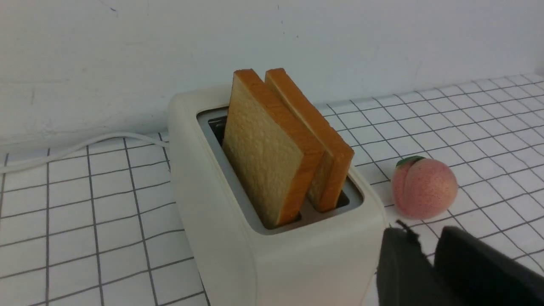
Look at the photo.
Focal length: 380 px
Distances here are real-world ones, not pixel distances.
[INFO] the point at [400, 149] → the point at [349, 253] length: 40.4 centimeters.
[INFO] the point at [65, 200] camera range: 46.2 centimeters.
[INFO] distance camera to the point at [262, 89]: 29.5 centimeters.
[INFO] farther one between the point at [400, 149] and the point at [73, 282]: The point at [400, 149].
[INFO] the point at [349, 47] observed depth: 60.4 centimeters.
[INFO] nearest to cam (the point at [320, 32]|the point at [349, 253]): The point at [349, 253].
